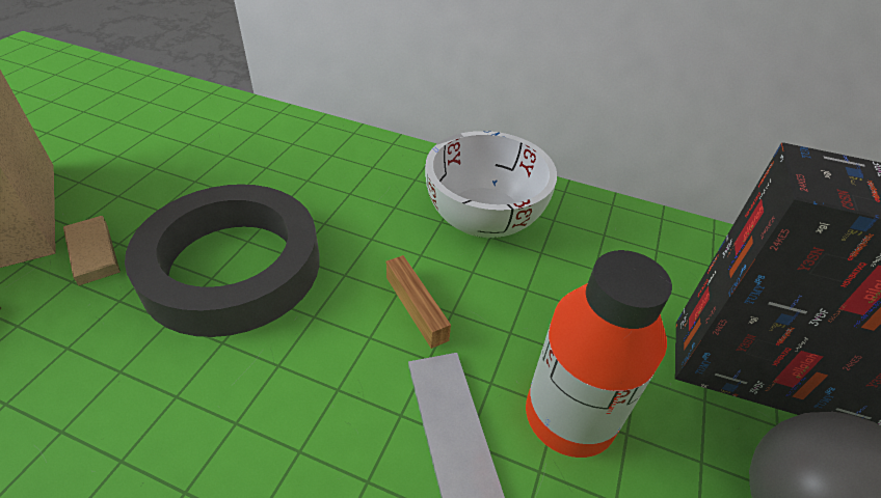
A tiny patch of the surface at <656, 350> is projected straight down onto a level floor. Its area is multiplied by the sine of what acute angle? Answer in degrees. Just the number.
28

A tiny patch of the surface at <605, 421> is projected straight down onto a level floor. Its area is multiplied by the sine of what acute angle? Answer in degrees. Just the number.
0

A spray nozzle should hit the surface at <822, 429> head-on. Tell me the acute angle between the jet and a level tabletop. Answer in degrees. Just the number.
52

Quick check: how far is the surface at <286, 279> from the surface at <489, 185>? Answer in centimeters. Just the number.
17

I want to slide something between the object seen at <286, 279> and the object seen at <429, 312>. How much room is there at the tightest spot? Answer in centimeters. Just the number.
4

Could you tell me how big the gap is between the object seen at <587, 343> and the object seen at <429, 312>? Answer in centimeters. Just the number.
5

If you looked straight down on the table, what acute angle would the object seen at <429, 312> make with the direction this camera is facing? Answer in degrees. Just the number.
32

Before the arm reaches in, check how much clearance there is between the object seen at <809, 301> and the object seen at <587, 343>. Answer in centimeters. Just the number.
4

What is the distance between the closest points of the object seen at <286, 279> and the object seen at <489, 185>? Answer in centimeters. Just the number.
8

